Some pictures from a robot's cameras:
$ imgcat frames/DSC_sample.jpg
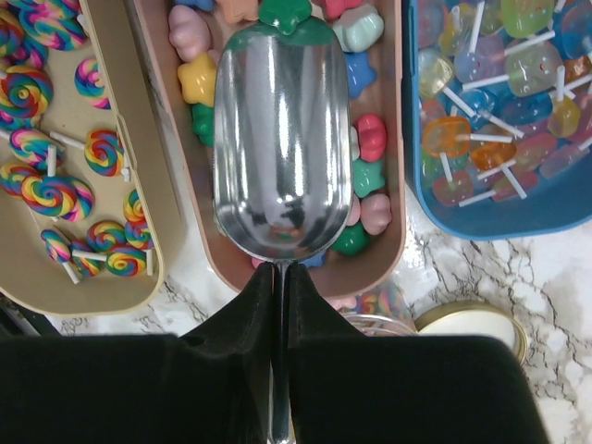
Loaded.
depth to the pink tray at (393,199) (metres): 0.19
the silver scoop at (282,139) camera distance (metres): 0.12
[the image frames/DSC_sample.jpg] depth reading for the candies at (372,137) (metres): 0.18
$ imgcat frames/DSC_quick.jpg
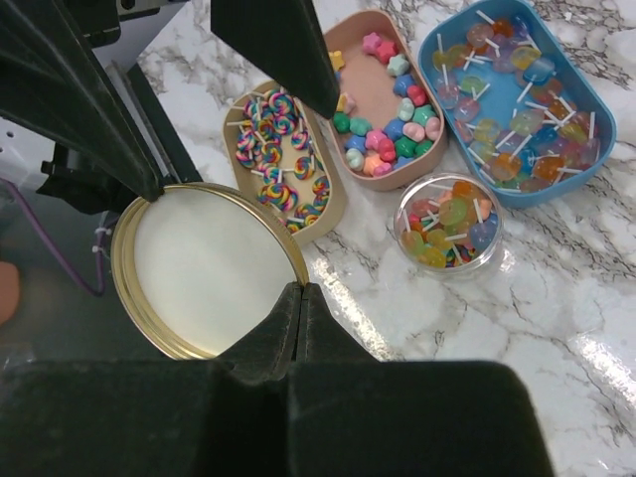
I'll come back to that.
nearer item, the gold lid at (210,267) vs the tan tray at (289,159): gold lid
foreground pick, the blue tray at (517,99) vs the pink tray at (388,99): blue tray
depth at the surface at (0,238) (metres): 0.69
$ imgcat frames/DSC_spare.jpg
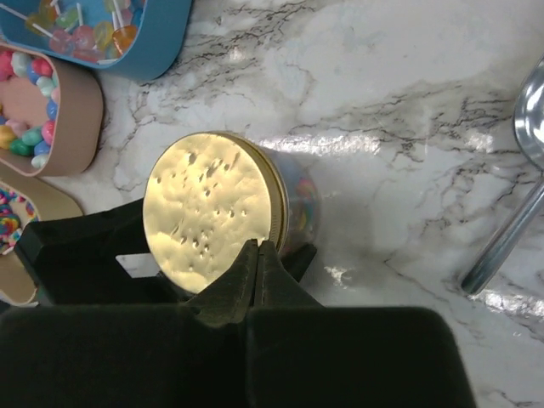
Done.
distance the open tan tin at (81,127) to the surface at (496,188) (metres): 0.30
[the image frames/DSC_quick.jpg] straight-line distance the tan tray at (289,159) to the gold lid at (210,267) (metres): 0.31
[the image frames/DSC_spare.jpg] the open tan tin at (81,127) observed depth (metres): 0.27
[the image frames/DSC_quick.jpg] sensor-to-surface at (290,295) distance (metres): 0.13
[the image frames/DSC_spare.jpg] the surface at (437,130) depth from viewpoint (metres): 0.18
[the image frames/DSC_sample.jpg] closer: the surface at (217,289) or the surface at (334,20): surface at (334,20)
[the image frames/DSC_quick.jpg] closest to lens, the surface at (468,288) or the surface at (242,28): surface at (242,28)
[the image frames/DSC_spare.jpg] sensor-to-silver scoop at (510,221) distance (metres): 0.15
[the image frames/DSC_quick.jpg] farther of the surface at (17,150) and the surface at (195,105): surface at (195,105)
